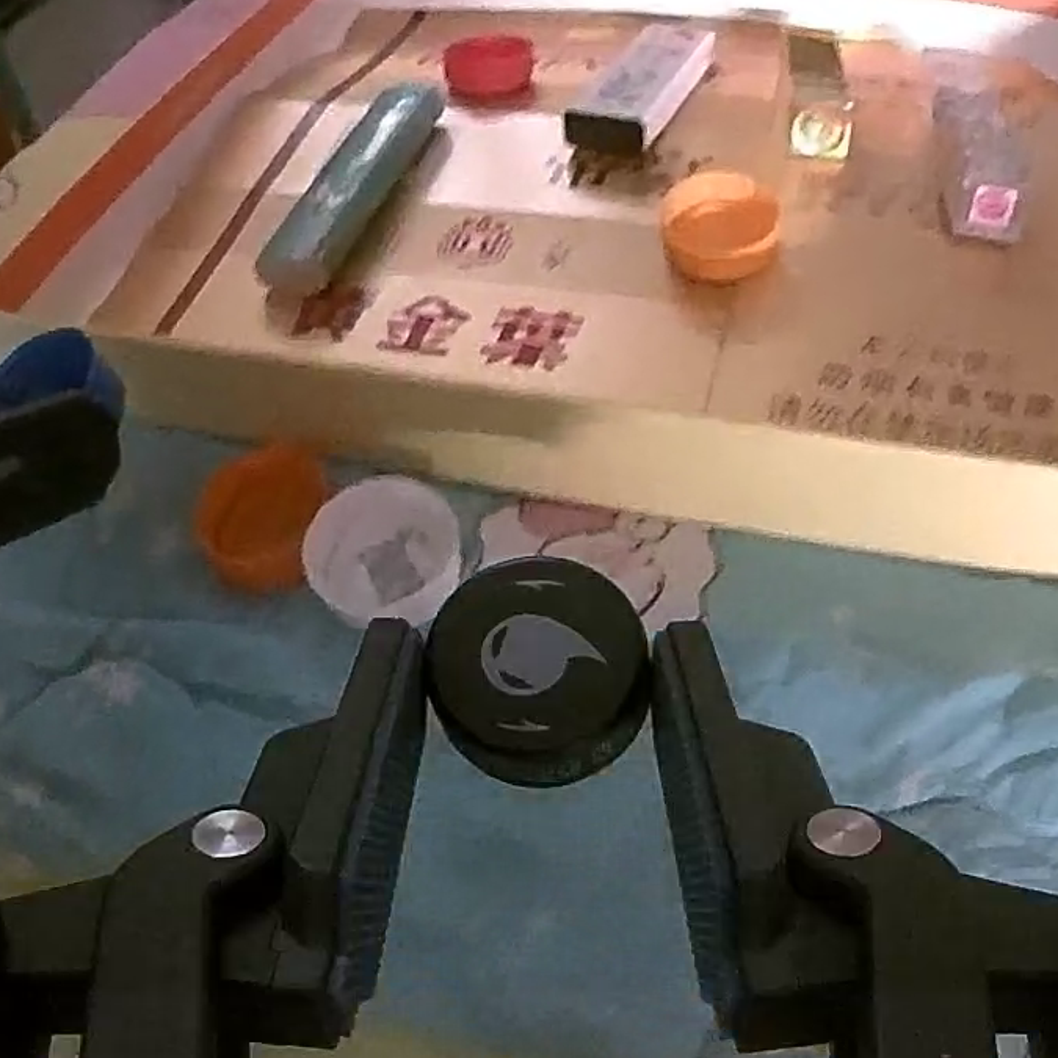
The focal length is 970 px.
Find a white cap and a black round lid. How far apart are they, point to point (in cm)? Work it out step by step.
White cap: at (384, 549), depth: about 18.5 cm
Black round lid: at (541, 666), depth: about 11.8 cm
Gap across the image: about 3.1 cm
Depth gap = 18.5 - 11.8 = 6.7 cm
Straight-line distance = sqrt(gap across the image^2 + depth gap^2) = sqrt(3.1^2 + 6.7^2) = 7.4 cm
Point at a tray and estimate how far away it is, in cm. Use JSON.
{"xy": [878, 525], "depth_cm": 17.5}
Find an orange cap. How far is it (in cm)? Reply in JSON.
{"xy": [259, 518], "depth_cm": 19.5}
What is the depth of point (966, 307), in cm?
22.3
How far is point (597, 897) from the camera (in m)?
0.14
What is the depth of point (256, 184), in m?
0.29
